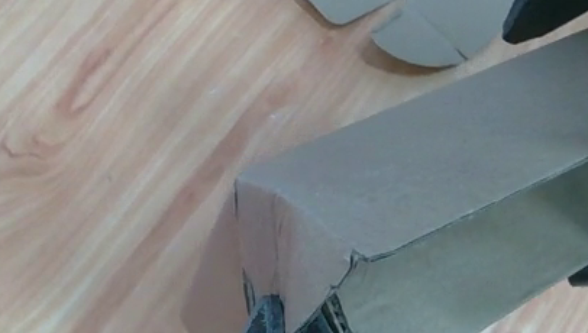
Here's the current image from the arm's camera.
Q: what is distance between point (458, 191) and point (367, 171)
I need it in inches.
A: Roughly 0.8 inches in a straight line.
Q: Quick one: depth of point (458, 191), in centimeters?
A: I'd say 12.1 centimeters.
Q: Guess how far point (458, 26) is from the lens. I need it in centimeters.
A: 43.2 centimeters from the camera.
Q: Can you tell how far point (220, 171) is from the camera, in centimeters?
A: Roughly 38.7 centimeters from the viewpoint.
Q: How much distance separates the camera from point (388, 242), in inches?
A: It's roughly 4.3 inches from the lens.
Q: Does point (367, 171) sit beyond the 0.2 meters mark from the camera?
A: No.
